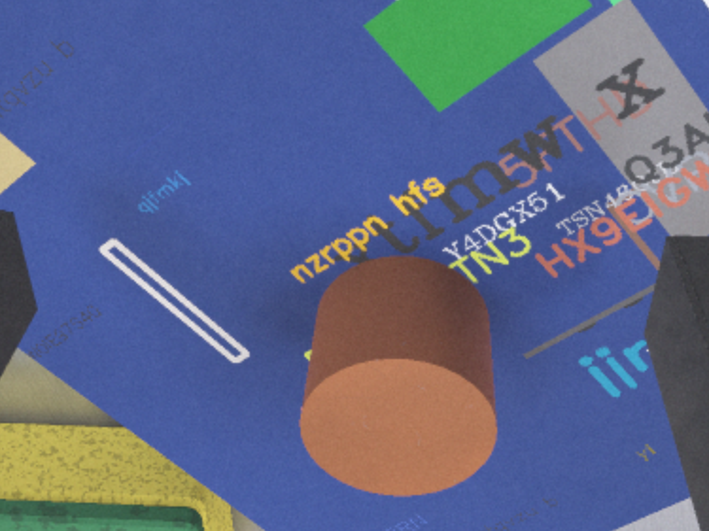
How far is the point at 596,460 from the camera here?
190 millimetres

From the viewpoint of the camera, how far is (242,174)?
0.506 feet

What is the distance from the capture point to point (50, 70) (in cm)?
14.5

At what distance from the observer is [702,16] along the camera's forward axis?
0.132 m

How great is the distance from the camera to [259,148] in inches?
5.94

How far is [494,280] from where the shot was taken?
0.164 m

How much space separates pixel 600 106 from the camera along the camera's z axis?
142mm

